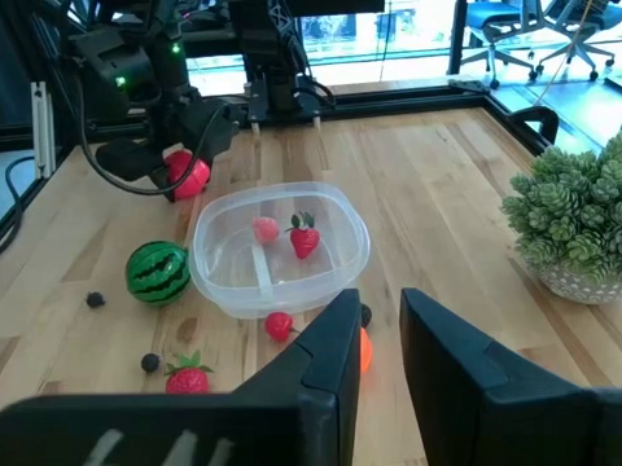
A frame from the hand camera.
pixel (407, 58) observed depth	137.2 inches.
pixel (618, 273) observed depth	12.3 inches.
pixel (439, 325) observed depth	3.1 inches.
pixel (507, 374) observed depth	2.4 inches.
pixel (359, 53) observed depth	136.8 inches.
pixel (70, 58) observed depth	15.3 inches.
